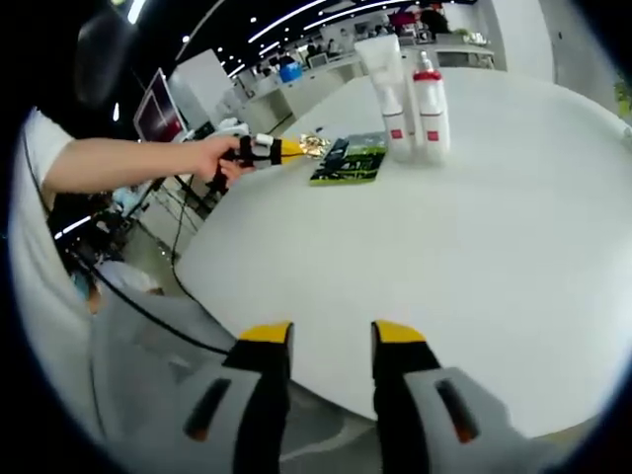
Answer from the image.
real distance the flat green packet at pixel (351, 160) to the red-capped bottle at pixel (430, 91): 0.178 m
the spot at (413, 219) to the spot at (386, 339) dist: 0.157 m
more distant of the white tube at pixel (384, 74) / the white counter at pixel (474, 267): the white tube
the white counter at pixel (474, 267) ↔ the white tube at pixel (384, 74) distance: 0.250 m
